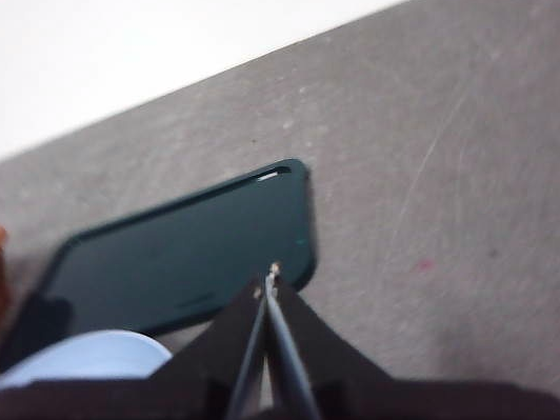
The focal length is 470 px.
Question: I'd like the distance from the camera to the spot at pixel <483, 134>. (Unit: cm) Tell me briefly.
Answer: The distance from the camera to the spot at pixel <483, 134> is 35.6cm.

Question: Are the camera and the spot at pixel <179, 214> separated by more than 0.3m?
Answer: Yep

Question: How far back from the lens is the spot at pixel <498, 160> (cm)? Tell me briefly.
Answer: Along the camera's viewing axis, the spot at pixel <498, 160> is 32.8cm out.

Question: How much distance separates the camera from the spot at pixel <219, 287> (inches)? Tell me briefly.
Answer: The distance between the lens and the spot at pixel <219, 287> is 12.9in.

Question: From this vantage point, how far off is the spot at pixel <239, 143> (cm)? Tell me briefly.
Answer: The z-distance from the camera to the spot at pixel <239, 143> is 51.3cm.

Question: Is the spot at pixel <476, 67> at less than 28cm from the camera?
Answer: Nope

